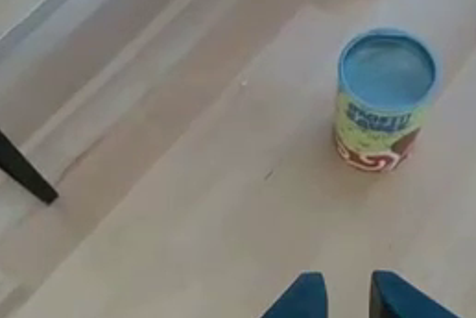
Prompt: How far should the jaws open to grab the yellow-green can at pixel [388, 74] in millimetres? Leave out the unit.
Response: 56

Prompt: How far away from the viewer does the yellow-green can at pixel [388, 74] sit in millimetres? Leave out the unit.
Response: 384

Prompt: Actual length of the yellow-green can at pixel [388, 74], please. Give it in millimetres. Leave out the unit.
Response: 98

